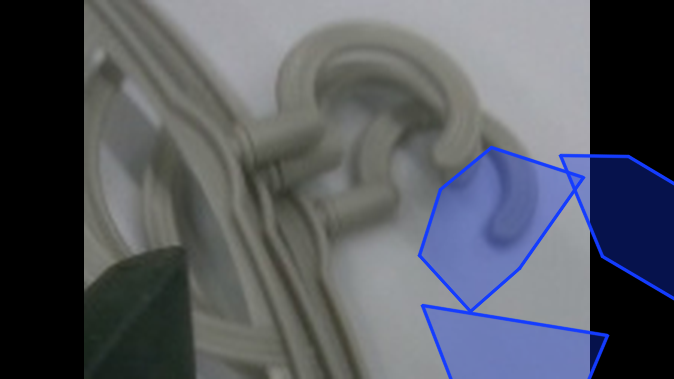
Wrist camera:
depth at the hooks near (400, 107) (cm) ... 24.0
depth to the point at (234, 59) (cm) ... 24.5
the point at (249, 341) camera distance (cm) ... 16.6
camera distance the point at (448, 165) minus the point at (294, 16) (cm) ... -3.7
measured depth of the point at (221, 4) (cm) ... 25.7
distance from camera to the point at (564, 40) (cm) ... 27.1
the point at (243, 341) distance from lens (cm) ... 16.6
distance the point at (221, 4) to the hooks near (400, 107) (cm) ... 8.0
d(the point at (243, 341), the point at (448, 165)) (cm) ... 9.5
